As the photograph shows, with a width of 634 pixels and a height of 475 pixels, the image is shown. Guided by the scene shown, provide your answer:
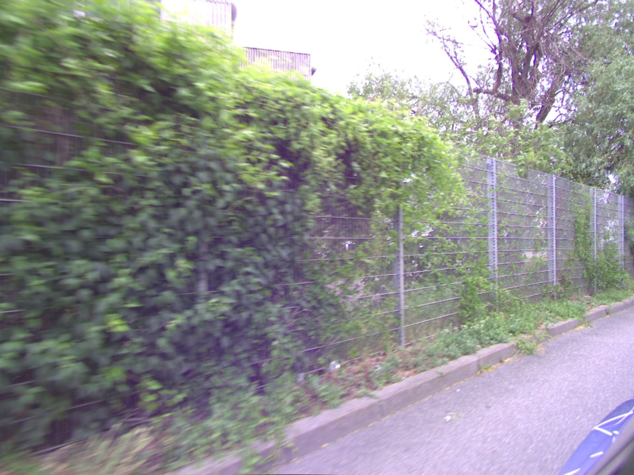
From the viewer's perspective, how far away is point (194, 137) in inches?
105

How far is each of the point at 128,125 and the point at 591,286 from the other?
34.1 ft

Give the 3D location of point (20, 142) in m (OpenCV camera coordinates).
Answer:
(-1.66, -0.51, 2.08)

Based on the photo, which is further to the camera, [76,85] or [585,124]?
[585,124]

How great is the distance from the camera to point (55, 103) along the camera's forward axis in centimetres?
232

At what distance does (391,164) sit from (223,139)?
7.34ft

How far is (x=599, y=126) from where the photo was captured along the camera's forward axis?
1228cm

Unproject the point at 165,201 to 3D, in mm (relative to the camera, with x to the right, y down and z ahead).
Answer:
(-1052, -242, 2648)

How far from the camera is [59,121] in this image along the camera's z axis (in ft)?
7.52

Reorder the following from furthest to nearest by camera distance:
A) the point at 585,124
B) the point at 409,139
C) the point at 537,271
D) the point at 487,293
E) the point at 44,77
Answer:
the point at 585,124 > the point at 537,271 > the point at 487,293 > the point at 409,139 > the point at 44,77

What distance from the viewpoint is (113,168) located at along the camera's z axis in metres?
2.44

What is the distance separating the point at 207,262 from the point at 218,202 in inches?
17.9

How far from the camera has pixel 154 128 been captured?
9.05 ft

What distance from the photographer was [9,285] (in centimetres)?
205

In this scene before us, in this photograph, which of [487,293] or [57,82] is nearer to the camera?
[57,82]

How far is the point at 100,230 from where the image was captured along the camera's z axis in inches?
95.1

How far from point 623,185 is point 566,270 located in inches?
212

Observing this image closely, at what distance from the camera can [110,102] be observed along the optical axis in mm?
2298

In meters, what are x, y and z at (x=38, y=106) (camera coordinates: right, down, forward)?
(-1.65, -0.75, 2.22)

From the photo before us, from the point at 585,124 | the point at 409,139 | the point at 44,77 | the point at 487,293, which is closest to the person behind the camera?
the point at 44,77

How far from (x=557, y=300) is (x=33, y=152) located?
8.15 meters

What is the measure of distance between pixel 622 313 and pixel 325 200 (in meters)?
7.33

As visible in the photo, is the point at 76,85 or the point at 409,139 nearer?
the point at 76,85
